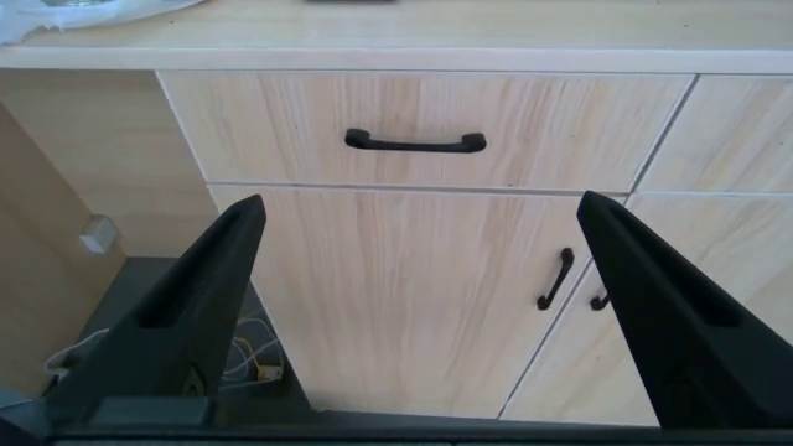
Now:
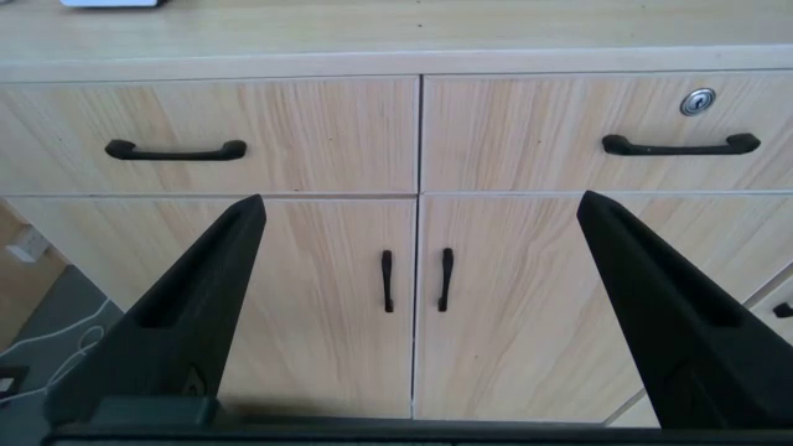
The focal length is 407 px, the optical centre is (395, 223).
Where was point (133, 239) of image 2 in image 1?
[317, 229]
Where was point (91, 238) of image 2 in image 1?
[275, 227]
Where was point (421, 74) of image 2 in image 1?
[699, 74]
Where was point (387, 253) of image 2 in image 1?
[567, 250]
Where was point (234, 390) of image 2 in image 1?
[326, 385]
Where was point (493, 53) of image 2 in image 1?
[773, 55]
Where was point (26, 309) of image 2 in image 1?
[90, 301]
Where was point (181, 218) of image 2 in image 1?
[380, 209]
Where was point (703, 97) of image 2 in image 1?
out of view
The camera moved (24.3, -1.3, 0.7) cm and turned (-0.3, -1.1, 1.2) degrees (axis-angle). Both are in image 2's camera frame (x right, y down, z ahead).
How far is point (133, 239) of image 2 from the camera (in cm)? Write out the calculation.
In image 1: (317, 229)
Lens distortion: small
Without the rotation = (317, 229) rotated by (0.3, 1.1, -1.2) degrees = (325, 228)
Shift in x = 325 - 133 = 192 px
Pixels from centre = 325 - 395 = -70 px
Depth = (focal length * move right - pixels from centre * move ahead) / shift = (407 * 24.3 - (-70) * 0.7) / 192 = (9890.1 - (-49)) / 192 = 9939.1 / 192 = 51.8 cm
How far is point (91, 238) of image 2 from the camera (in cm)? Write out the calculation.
In image 1: (275, 227)
Lens distortion: small
Without the rotation = (275, 227) rotated by (0.3, 1.1, -1.2) degrees = (284, 227)
Shift in x = 284 - 91 = 193 px
Pixels from centre = 284 - 395 = -111 px
Depth = (focal length * move right - pixels from centre * move ahead) / shift = (407 * 24.3 - (-111) * 0.7) / 193 = (9890.1 - (-77.7)) / 193 = 9967.8 / 193 = 51.6 cm
